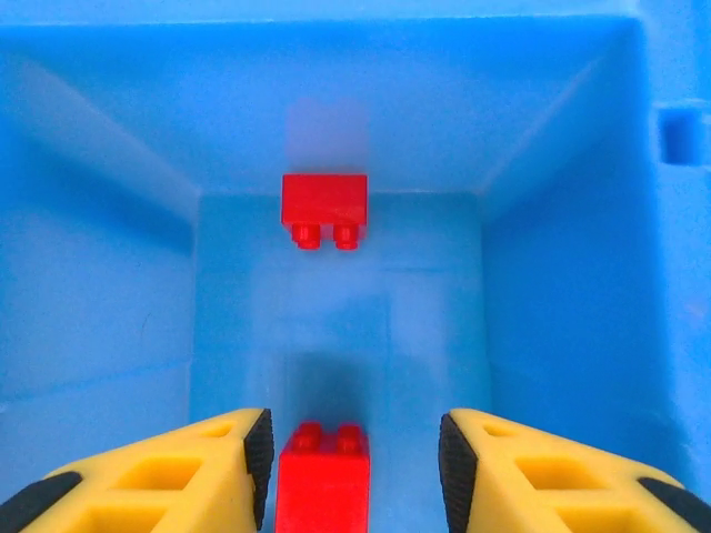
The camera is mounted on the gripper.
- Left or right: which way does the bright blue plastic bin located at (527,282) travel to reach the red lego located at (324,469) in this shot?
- left
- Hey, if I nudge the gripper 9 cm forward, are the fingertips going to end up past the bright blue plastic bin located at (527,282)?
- yes
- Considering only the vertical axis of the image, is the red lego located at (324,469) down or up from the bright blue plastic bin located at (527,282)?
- down
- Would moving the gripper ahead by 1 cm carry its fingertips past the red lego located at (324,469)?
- no
